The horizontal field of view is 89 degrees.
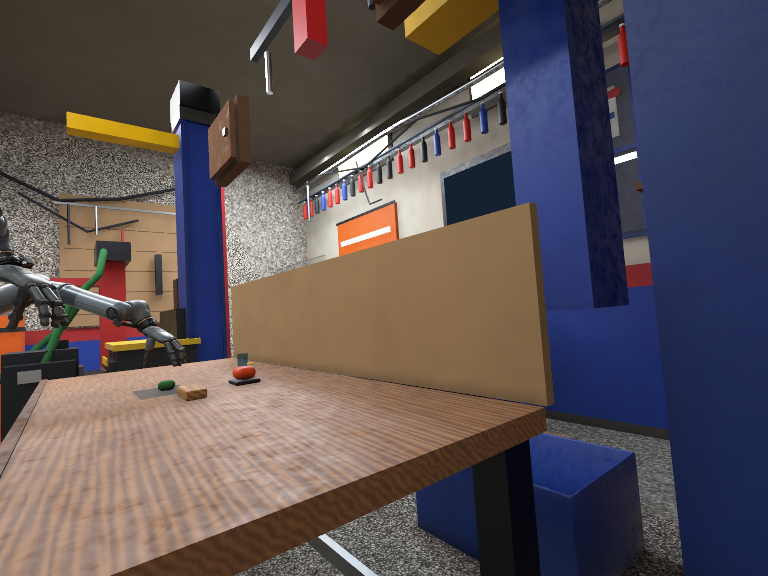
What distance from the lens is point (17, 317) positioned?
887mm

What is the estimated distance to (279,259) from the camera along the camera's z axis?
7.213m

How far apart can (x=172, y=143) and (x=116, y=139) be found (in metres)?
0.438

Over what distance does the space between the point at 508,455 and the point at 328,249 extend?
6371 mm

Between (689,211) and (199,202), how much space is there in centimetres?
382.8

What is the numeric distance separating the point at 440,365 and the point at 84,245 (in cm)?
611.4

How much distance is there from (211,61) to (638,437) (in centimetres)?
551.9

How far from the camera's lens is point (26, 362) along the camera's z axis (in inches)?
111.05

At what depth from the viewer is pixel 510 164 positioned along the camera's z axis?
384.1 centimetres

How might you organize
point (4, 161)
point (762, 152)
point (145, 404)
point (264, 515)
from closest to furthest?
point (264, 515) → point (762, 152) → point (145, 404) → point (4, 161)

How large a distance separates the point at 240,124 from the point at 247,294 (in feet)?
3.254

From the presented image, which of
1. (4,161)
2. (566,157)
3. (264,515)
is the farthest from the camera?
(4,161)

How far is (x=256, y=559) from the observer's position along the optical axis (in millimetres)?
444

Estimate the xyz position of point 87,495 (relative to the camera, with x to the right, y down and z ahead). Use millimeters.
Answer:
(-411, 287, 543)

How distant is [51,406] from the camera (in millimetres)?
1223

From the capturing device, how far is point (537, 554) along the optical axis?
0.837 m

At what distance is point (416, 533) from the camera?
6.502ft

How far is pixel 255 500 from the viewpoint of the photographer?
495mm

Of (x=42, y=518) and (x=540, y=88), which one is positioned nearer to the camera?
(x=42, y=518)

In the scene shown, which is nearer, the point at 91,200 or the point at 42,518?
the point at 42,518

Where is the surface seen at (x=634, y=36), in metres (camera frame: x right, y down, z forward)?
(0.567, -0.569, 0.886)

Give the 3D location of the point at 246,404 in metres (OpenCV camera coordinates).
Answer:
(-0.374, 0.317, 1.067)

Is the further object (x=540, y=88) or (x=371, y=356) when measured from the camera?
(x=371, y=356)
